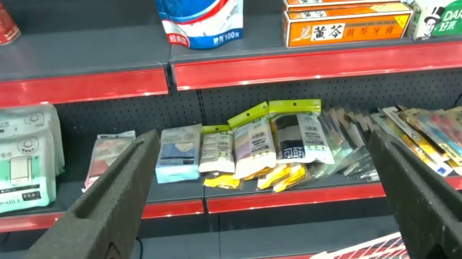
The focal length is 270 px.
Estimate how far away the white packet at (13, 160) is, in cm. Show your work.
Physical span ≈ 23.8 cm
Opposite edges: (11, 126), (18, 209)
Span in the image = √((18 - 11)² + (209 - 126)²) = 83 px
Distance = focal length × physical span / span in the image = 270 × 23.8 / 83 = 77.4 cm
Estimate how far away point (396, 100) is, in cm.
90.5
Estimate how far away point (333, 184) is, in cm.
69.5
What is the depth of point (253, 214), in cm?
109.9
